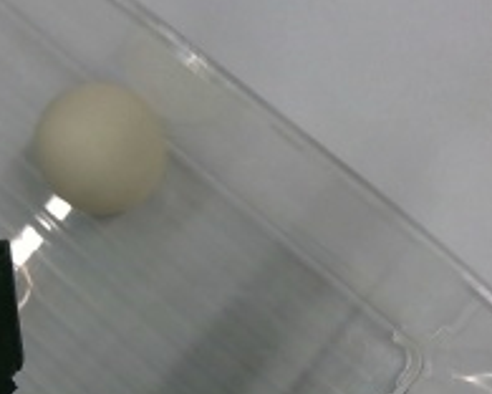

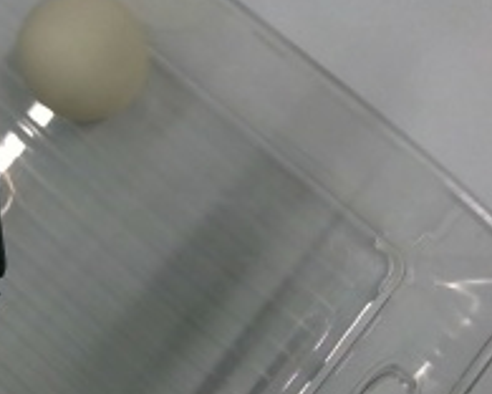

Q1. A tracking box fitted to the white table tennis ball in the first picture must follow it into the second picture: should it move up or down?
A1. up

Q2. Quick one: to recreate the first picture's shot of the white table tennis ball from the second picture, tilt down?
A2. no

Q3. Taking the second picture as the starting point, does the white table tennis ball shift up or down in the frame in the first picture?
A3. down

